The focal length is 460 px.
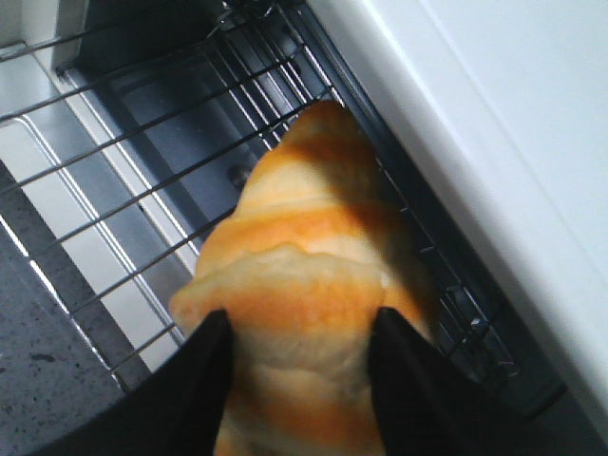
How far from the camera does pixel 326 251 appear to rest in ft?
0.369

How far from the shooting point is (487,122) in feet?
0.284

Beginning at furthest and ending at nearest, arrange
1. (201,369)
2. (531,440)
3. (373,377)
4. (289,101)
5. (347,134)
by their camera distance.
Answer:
(289,101)
(347,134)
(373,377)
(201,369)
(531,440)

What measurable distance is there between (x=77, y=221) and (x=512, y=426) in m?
0.182

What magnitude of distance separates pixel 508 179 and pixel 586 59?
0.053m

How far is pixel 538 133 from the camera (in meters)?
0.094

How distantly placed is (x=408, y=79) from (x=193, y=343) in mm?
66

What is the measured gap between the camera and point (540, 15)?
107 millimetres

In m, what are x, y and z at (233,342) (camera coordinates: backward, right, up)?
(-0.107, -0.017, -0.029)

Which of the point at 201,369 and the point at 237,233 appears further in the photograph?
the point at 237,233

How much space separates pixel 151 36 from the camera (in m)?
0.223

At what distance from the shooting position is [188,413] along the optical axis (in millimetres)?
74

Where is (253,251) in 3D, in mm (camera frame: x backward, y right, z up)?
(-117, -14, -8)

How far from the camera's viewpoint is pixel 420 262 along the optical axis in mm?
128

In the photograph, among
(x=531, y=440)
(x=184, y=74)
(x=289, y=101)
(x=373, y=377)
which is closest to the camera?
(x=531, y=440)

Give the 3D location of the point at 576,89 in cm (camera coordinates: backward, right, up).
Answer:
(-10.6, 6.1, 2.9)

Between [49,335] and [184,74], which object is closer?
[49,335]

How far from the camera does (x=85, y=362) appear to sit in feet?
0.712

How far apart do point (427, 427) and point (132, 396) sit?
4.8 centimetres

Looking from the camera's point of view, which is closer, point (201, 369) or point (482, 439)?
point (482, 439)

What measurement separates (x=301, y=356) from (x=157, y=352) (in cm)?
11.4

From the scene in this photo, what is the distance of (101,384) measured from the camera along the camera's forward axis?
0.715 feet

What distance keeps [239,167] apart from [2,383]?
0.141 metres
